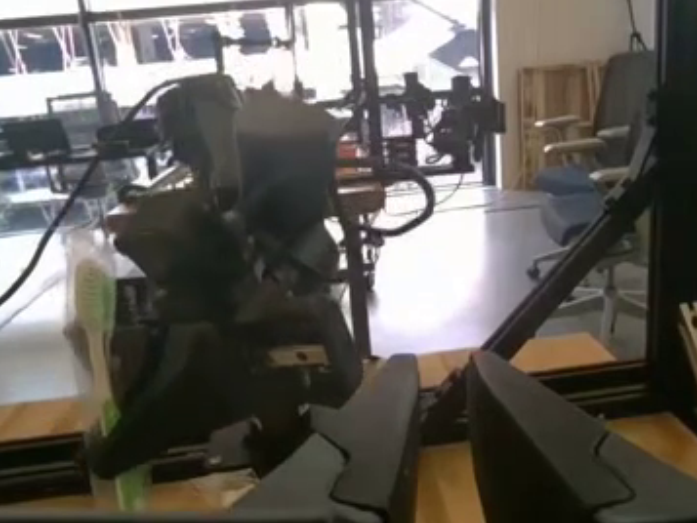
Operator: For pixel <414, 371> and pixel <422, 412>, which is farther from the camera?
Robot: pixel <422, 412>
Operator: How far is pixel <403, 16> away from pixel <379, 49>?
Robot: 0.24 meters
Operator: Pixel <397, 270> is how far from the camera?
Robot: 3.48 meters
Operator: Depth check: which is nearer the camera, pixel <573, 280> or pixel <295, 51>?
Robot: pixel <573, 280>
